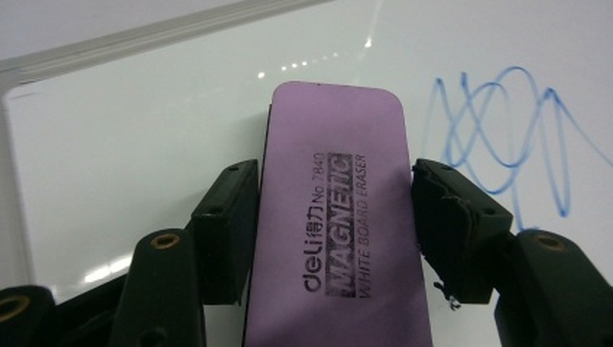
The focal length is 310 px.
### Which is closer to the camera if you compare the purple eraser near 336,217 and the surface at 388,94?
the purple eraser near 336,217

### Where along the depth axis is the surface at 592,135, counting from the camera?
~16.1cm

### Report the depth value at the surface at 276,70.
~16.2cm

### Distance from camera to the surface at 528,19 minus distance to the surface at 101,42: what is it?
~4.1cm

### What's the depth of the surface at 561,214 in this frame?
~13.8cm

